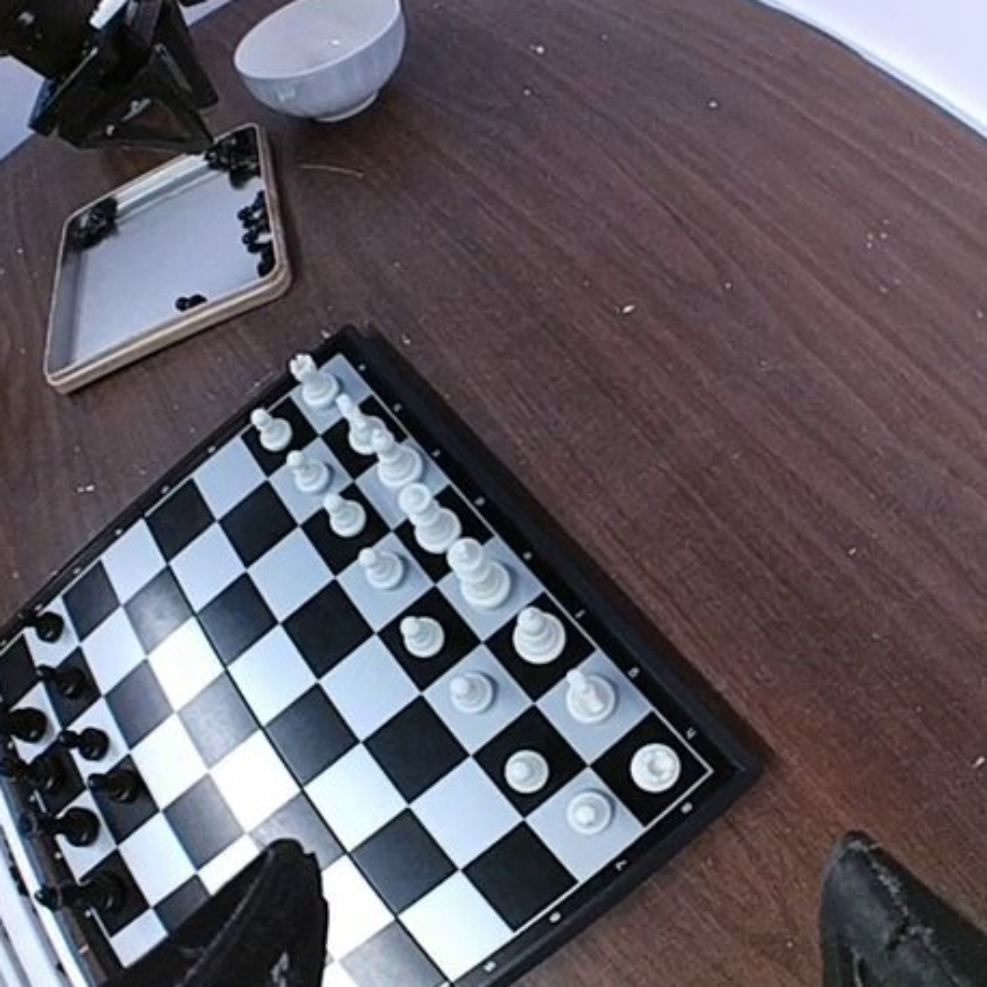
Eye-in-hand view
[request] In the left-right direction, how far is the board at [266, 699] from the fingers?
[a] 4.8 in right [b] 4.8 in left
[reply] b
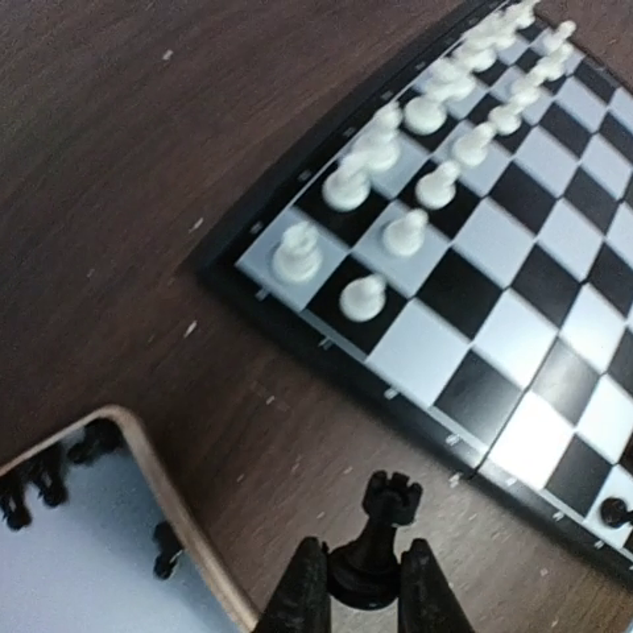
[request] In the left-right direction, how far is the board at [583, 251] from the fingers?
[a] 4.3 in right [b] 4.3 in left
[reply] a
